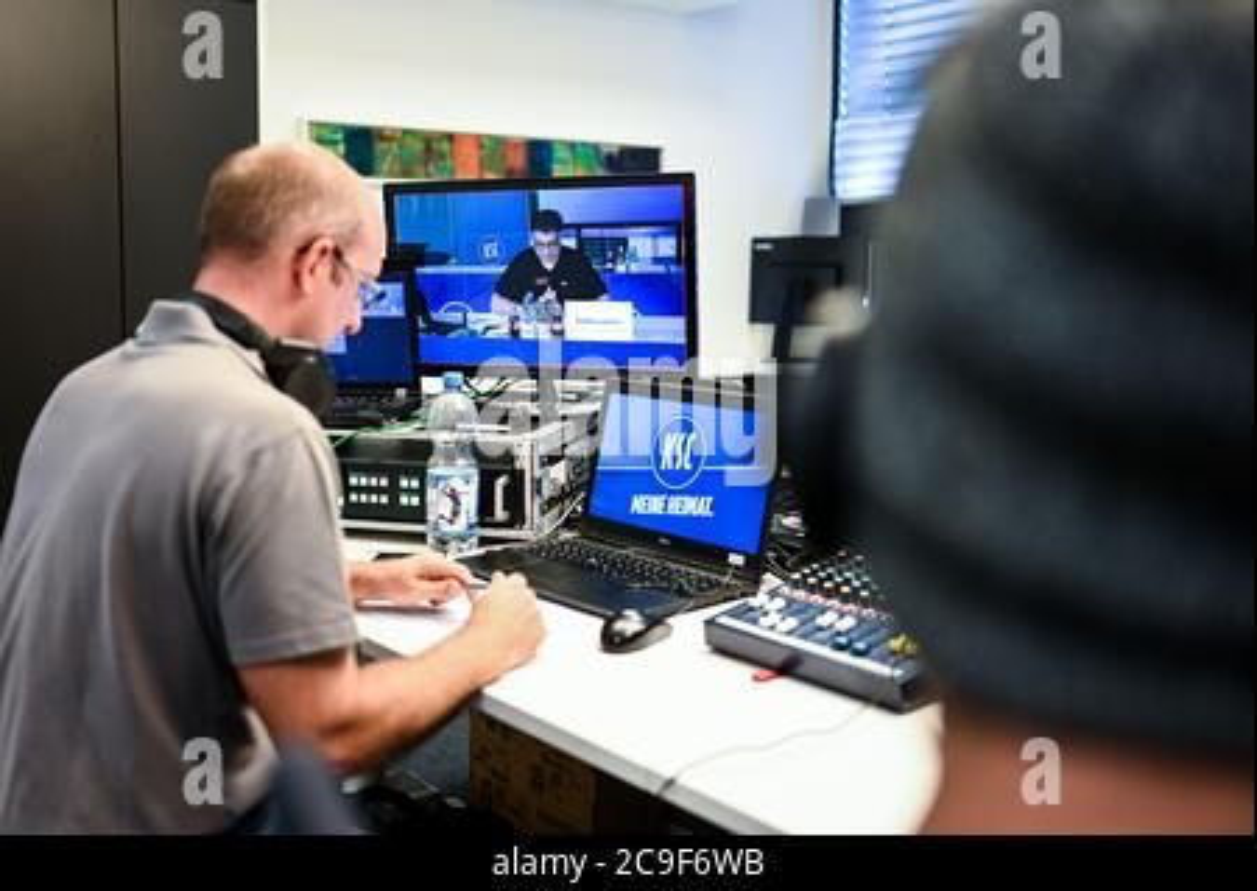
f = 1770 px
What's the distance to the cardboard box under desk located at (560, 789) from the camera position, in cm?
274.0 cm
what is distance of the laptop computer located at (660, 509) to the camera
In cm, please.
269.8 cm
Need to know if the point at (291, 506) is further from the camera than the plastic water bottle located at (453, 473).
no
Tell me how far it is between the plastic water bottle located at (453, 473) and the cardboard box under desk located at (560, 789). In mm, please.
522 mm
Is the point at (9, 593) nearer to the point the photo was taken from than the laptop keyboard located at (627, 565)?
yes
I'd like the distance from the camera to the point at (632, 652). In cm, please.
235.4 cm
